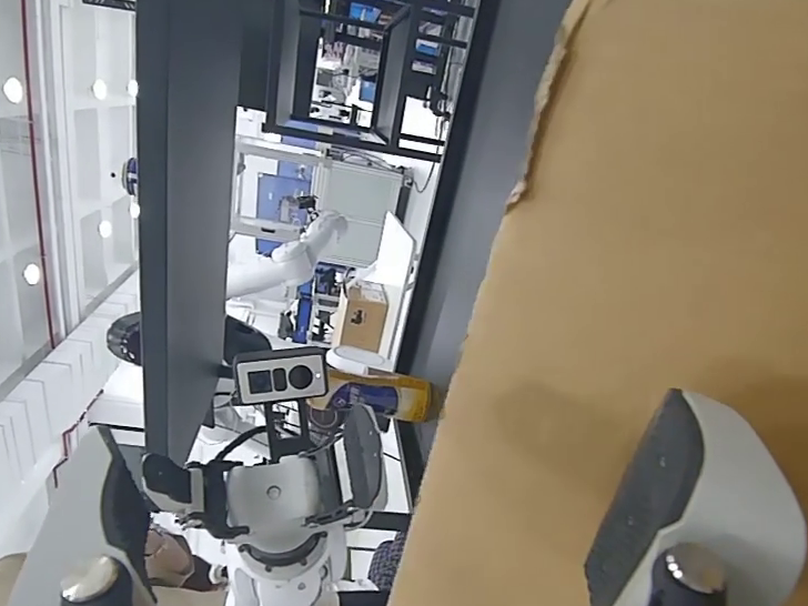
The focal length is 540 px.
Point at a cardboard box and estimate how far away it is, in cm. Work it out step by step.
Pixel: (361, 313)
Edges: (355, 347), (366, 283)
Span in pixels = sqrt((366 - 355)**2 + (347 - 283)**2) = 65 px
True span ~ 21.4 cm
Distance = focal length * true span / span in pixels = 540 * 21.4 / 65 = 177.8 cm
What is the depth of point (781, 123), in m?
0.098
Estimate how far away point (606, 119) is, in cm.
11.6
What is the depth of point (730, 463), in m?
0.079
